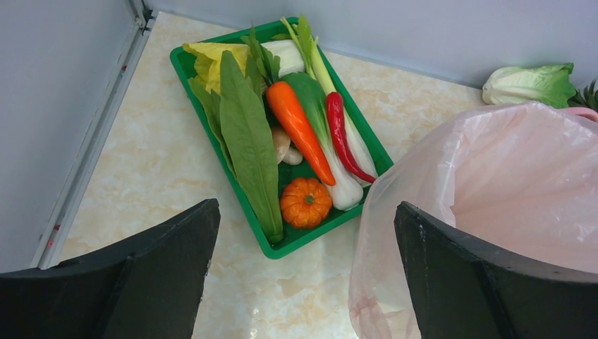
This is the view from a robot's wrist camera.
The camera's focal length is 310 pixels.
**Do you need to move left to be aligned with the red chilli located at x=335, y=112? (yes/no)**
no

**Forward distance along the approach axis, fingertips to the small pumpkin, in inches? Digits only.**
6.8

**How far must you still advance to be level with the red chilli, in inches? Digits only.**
11.4

